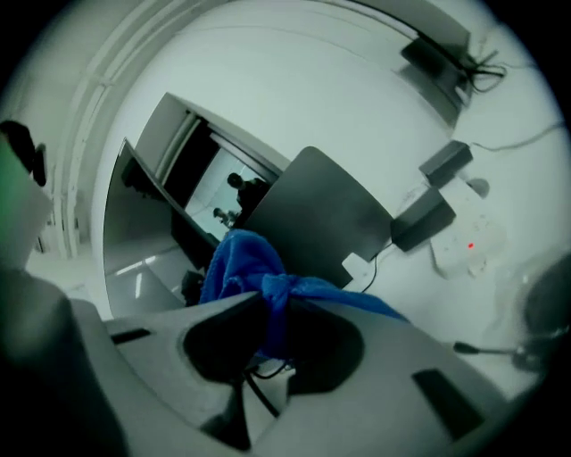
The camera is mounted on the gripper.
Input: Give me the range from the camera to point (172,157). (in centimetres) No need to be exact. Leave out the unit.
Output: 60
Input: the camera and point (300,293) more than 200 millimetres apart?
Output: no
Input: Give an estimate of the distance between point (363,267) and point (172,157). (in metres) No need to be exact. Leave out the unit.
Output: 0.98
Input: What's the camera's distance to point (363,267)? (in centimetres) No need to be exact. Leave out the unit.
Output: 23
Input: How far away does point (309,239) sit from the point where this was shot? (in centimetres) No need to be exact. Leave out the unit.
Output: 25
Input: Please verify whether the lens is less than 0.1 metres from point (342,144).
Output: no
